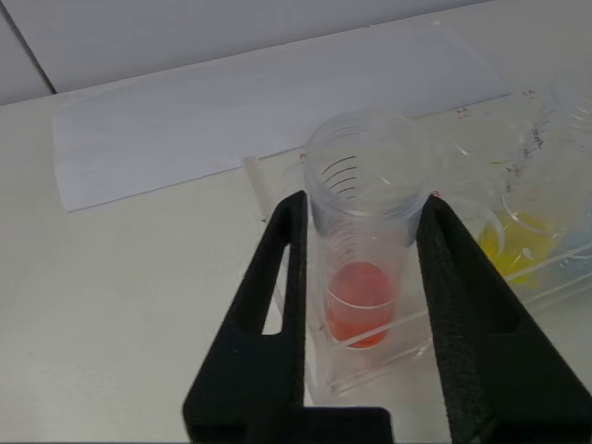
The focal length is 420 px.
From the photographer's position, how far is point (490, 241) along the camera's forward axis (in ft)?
0.582

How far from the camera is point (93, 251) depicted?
0.761 ft

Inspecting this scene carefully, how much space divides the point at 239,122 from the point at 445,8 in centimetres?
22.5

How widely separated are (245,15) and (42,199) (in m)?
0.187

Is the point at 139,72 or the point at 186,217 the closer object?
the point at 186,217

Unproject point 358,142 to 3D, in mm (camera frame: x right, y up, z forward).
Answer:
(19, 23, 123)

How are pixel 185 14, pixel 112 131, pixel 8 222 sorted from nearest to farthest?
pixel 8 222 < pixel 112 131 < pixel 185 14

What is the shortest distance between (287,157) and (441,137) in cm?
10.1

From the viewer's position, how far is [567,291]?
8.12 inches

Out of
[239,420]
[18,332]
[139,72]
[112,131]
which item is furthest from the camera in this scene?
[139,72]

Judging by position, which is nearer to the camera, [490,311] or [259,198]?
[490,311]

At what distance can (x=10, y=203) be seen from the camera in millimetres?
253

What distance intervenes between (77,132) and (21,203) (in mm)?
55

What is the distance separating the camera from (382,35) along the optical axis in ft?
1.091

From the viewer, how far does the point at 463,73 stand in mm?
303

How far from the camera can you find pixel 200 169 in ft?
0.851

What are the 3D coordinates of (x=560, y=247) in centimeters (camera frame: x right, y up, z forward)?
(14.1, -1.3, 21.5)

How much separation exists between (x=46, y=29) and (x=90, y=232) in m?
0.143

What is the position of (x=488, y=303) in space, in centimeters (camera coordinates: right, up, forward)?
(3.9, -1.7, 8.4)

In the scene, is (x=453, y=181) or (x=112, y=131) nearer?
(x=453, y=181)

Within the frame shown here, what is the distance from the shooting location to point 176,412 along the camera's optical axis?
0.184m

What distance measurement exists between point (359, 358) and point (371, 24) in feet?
0.929

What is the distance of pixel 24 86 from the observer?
302 mm
